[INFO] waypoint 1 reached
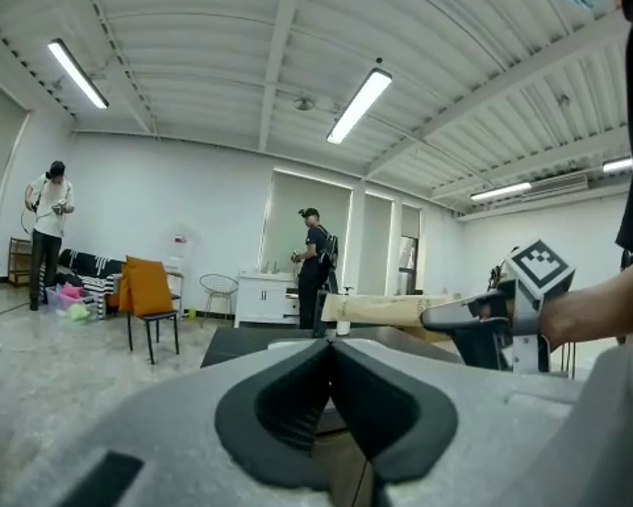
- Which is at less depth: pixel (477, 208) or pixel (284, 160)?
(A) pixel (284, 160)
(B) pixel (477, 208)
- A
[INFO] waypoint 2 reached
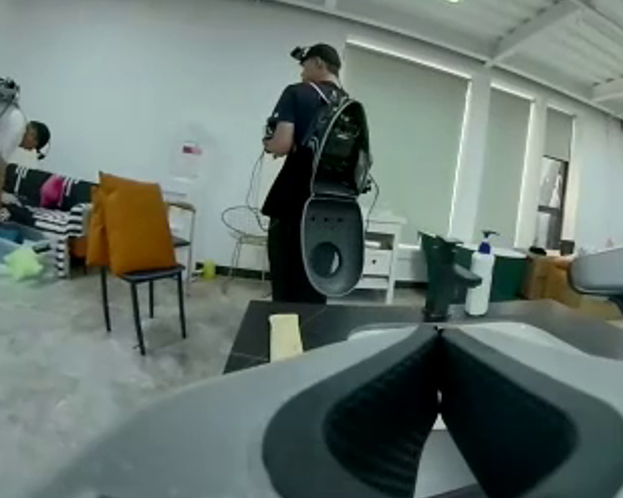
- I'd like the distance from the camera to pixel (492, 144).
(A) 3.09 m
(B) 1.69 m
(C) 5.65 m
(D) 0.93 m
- A
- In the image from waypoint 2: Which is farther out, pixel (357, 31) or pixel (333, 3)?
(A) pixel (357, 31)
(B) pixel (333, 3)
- A
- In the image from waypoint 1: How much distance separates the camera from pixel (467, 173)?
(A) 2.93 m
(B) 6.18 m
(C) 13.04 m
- A
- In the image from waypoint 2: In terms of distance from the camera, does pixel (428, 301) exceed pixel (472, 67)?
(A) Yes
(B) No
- B
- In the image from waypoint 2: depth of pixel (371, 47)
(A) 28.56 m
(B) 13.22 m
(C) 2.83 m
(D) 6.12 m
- C
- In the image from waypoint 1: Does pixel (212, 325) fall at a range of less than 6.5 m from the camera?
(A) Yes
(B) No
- A
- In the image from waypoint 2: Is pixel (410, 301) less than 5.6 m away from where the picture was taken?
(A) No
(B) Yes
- B
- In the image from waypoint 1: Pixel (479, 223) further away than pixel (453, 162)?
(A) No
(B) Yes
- B
